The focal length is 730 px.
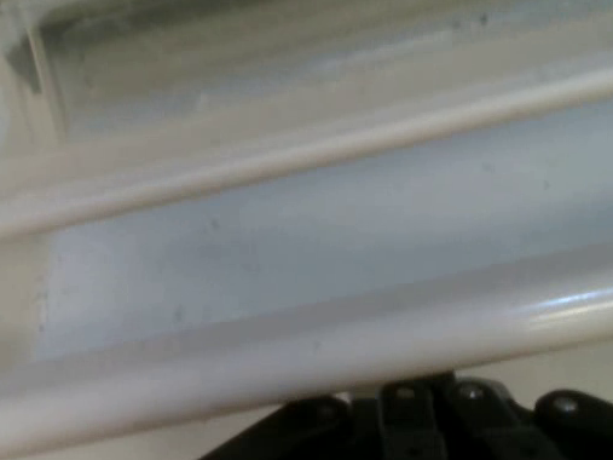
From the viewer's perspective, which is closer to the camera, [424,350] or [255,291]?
[424,350]

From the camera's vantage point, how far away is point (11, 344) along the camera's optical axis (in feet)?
1.02

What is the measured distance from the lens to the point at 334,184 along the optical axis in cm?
32.5

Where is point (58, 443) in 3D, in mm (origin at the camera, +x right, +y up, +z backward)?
(-54, -47, -157)

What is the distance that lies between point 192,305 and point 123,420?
5.83 inches

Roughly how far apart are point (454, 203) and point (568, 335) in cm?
16.0

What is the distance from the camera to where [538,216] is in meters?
0.30

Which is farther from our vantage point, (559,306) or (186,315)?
(186,315)

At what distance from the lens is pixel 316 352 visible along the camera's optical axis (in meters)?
0.15

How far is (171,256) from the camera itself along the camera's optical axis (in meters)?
0.32

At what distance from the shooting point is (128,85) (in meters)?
0.39

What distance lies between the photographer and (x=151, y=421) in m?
0.16

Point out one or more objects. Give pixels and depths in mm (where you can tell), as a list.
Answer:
- black linkage [434,450]
- handle bar [254,364]: 156 mm

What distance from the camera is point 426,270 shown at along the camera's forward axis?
0.29 m

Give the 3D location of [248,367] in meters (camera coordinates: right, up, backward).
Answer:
(-0.012, -0.030, -0.156)

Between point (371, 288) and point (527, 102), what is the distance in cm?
17.0

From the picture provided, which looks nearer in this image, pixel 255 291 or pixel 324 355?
pixel 324 355

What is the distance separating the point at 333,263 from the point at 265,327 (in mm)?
143
